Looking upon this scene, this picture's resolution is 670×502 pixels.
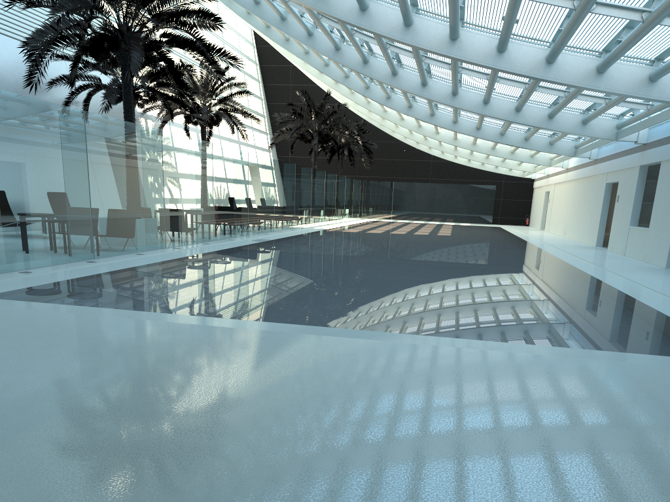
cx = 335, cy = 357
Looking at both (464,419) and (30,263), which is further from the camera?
(30,263)

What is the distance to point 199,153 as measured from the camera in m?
14.9

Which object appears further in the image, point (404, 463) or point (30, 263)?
point (30, 263)

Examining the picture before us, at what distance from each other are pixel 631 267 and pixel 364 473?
13556 mm

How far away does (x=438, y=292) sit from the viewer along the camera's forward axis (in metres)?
9.00

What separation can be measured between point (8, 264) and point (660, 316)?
31.4 feet

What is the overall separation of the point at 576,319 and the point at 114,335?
549cm

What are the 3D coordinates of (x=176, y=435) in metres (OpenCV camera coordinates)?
(-0.89, 0.44, 3.20)

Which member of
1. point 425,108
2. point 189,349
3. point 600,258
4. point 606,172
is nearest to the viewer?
point 189,349

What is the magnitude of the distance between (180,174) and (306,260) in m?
4.09

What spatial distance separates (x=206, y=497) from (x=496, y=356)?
11.0 feet

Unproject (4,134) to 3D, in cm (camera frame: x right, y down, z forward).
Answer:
(-492, -332, 850)

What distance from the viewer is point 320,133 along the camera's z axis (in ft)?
99.9

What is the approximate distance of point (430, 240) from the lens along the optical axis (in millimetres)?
21511

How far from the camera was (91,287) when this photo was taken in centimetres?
811

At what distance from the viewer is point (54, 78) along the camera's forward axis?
59.1 ft

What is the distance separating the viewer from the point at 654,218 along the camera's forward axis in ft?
49.6

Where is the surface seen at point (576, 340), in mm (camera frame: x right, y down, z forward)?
(2590, -181, 6129)

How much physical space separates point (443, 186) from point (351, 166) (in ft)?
22.1

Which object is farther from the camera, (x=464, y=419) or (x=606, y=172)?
(x=606, y=172)

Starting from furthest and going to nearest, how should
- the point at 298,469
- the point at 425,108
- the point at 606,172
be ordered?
the point at 425,108
the point at 606,172
the point at 298,469

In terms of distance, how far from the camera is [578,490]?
2761 mm

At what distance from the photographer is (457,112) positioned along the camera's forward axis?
66.2 ft
